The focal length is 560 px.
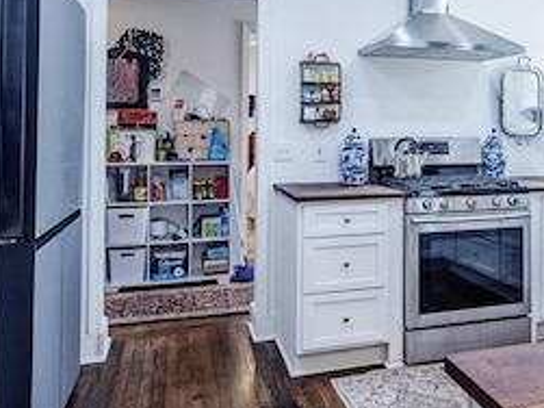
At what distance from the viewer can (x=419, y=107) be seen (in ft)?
11.5

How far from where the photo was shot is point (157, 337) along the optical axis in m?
3.69

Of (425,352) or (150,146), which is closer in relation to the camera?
(425,352)

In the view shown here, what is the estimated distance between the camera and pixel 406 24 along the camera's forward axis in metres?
3.14

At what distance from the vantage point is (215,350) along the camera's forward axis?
3440 millimetres

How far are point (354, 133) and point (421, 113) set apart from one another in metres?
0.55

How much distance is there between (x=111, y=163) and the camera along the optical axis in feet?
15.3

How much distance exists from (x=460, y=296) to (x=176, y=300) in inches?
85.1

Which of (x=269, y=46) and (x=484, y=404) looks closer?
(x=484, y=404)

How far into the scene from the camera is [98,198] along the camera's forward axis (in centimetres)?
327

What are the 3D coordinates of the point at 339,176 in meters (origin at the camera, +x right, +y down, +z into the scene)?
(0.45, -0.18, 3.48)

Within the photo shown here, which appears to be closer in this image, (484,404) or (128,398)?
(484,404)

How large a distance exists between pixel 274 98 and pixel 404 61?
35.1 inches

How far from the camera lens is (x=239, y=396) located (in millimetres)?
2866

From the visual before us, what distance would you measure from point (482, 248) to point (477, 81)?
47.9 inches

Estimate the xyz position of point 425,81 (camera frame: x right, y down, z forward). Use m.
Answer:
(1.04, -0.81, 3.50)

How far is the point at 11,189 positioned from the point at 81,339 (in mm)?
1411

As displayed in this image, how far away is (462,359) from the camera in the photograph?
98cm

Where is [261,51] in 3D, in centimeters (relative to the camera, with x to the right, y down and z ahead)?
(-4, -92, 330)

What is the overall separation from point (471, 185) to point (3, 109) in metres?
2.25

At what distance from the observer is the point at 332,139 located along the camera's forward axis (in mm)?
3461

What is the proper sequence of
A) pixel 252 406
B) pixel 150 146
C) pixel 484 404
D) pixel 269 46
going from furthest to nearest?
pixel 150 146
pixel 269 46
pixel 252 406
pixel 484 404

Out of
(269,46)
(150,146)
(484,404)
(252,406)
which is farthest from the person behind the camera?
(150,146)
